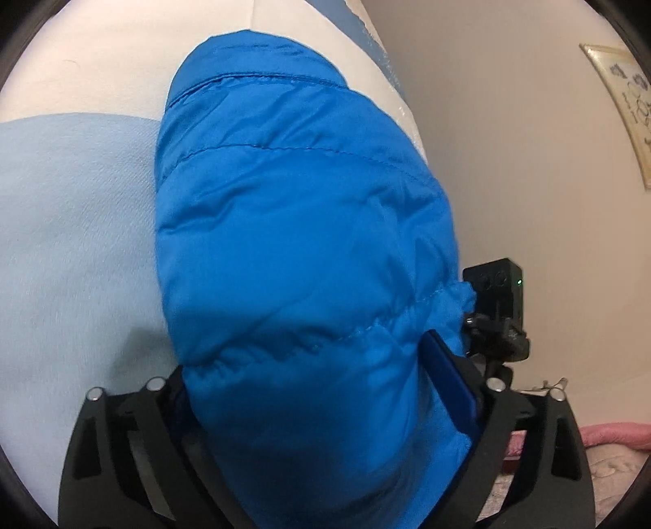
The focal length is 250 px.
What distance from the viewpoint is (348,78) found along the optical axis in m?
0.245

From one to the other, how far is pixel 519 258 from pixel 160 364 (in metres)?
0.815

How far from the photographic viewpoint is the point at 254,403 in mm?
66

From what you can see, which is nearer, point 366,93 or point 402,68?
point 366,93

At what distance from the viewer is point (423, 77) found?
0.673 metres

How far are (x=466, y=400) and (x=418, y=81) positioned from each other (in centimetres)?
100.5

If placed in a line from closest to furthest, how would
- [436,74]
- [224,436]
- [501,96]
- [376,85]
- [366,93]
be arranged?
1. [224,436]
2. [366,93]
3. [376,85]
4. [501,96]
5. [436,74]

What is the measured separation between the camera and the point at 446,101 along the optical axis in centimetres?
64.4

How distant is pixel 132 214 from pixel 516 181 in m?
0.841

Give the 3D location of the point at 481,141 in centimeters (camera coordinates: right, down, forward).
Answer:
(49.4, -39.7, 60.3)

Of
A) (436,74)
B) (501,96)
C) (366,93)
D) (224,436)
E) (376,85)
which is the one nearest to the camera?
(224,436)

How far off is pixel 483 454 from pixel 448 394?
0.139 feet

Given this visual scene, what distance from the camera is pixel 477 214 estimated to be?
0.651 metres

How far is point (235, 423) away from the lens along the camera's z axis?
6.6 centimetres

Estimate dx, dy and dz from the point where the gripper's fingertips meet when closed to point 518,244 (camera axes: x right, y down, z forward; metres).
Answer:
(0.571, -0.102, 0.446)

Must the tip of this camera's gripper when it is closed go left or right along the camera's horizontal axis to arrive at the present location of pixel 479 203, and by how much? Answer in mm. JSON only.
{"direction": "right", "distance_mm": 472}

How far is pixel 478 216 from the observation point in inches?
25.53

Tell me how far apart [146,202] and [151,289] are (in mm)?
33

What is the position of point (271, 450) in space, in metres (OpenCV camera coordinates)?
(-0.018, 0.062, 0.066)

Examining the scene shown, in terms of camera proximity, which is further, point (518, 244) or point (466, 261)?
point (466, 261)

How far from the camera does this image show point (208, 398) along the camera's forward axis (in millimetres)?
66

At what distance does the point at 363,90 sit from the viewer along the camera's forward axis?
0.278 meters

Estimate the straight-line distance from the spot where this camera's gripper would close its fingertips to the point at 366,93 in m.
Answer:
0.323

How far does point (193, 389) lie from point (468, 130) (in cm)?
89.3

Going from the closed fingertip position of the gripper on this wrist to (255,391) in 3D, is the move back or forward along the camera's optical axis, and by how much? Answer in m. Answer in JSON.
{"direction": "back", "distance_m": 0.064}

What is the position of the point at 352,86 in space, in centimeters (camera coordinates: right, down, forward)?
(3.3, -22.3, 24.8)

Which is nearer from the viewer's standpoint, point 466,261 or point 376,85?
point 376,85
